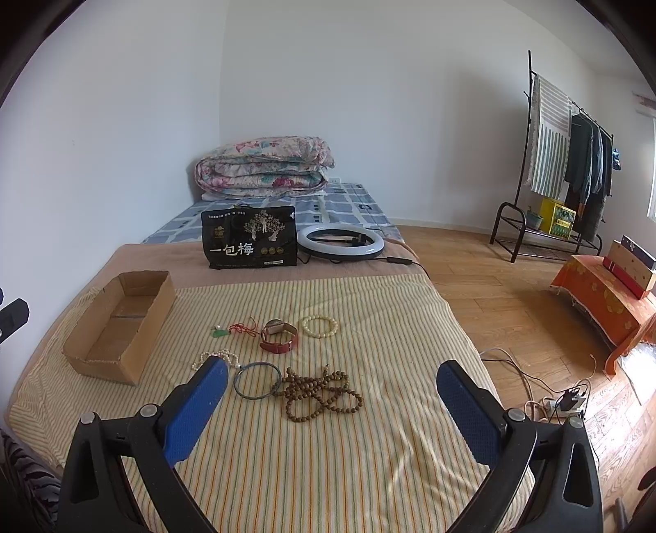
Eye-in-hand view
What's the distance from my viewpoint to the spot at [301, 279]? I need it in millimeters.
Somewhere near 568 mm.

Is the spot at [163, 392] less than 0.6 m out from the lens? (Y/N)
Y

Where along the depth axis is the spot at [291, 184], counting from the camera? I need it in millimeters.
Somewhere near 1229 mm.

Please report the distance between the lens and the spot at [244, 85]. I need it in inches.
It's about 49.1 in away.

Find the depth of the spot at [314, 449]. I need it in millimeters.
Around 252 mm.

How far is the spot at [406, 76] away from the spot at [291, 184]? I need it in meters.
Just about 1.200 m.

